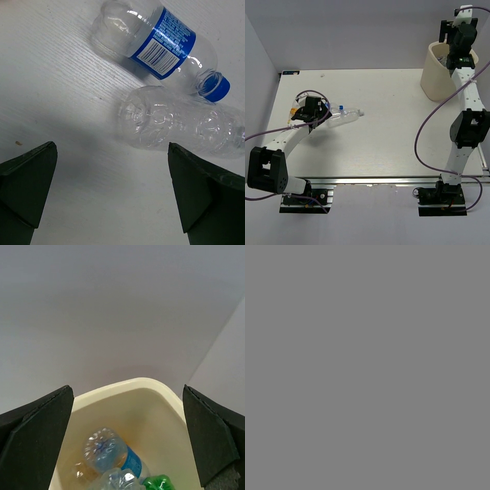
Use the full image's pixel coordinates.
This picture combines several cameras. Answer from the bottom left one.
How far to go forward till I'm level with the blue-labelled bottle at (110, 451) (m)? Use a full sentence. Measured along the approach axis, the fingertips are short of the blue-labelled bottle at (110, 451) by 0.019 m.
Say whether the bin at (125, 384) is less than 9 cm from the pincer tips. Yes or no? no
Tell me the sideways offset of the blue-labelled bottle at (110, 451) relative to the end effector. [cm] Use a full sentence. The lateral shift required before the jaws line up with the blue-labelled bottle at (110, 451) is 3.4 cm left.
